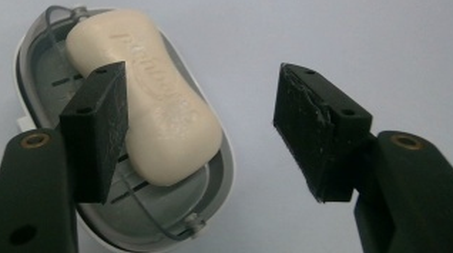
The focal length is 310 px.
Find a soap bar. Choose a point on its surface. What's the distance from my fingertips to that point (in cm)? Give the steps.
Where the fingertips would meet: pixel (196, 80), depth ≈ 10.8 cm
Soap bar: pixel (174, 130), depth ≈ 13.6 cm
Forward = object depth - fingertip depth = 13.6 - 10.8 = 2.8 cm
Right of the fingertips ≈ -0.8 cm
Down from the fingertips ≈ 2.0 cm
Straight-line distance = √(forward² + right² + down²) = √(2.8² + (-0.8)² + 2.0²) = 3.5 cm
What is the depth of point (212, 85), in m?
0.209
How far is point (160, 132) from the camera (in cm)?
13.5
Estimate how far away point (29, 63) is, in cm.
14.9
